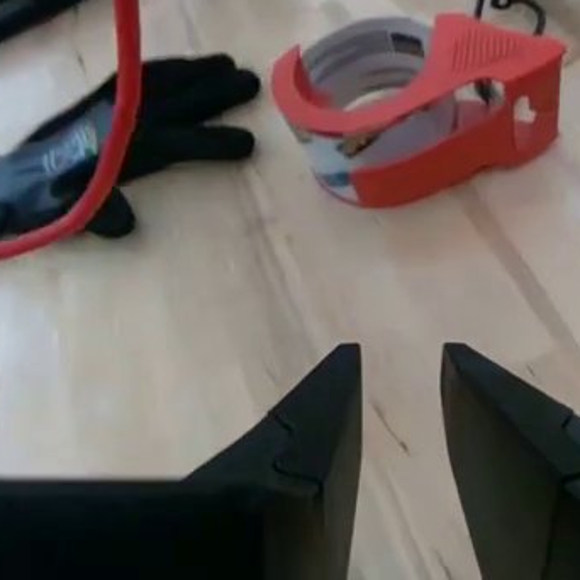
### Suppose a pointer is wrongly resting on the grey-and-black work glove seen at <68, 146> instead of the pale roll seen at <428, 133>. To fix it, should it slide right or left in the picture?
right

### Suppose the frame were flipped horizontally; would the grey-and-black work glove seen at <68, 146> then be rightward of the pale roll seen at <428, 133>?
yes

